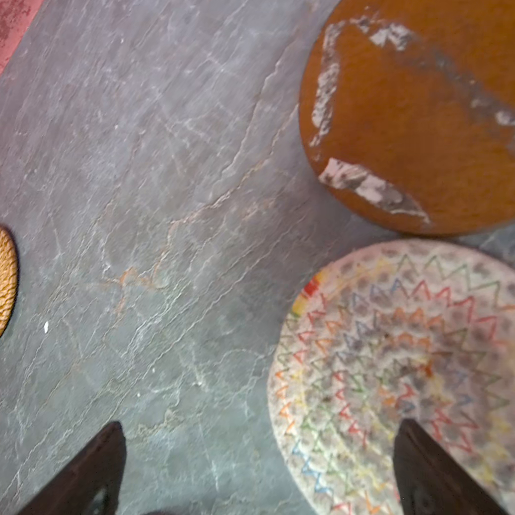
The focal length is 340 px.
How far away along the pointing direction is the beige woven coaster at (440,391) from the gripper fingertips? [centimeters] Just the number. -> 2.1
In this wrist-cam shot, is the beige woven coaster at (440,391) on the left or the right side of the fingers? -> right
